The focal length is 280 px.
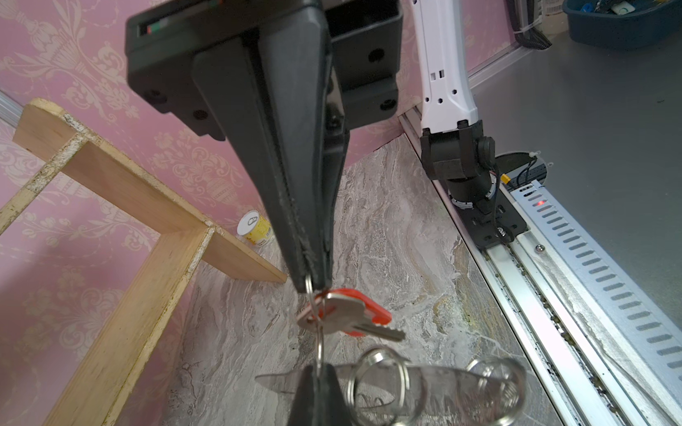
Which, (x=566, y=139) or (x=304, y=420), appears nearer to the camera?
(x=304, y=420)

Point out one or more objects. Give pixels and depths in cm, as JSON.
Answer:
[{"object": "blue tray", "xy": [632, 16], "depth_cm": 45.0}, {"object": "keys", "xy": [349, 313], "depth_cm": 10.4}]

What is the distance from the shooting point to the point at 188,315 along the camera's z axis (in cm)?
73.4

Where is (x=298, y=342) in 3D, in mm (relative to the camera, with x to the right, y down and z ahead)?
(-81, 226, 504)

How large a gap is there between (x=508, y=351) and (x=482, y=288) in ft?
0.26

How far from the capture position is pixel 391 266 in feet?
1.62

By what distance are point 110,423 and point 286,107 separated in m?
0.47

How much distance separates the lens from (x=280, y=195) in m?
0.09

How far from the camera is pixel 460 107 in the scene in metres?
0.36

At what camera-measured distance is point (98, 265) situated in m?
0.61

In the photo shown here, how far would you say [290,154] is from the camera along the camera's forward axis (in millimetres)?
86

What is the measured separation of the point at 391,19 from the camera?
10.3cm

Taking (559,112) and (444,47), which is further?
(559,112)

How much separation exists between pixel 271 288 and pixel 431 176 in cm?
41.3

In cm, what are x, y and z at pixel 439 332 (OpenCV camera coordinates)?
(13.6, 15.7, 39.7)

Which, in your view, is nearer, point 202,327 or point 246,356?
point 246,356

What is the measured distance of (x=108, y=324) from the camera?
0.47 meters

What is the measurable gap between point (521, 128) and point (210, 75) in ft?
1.86
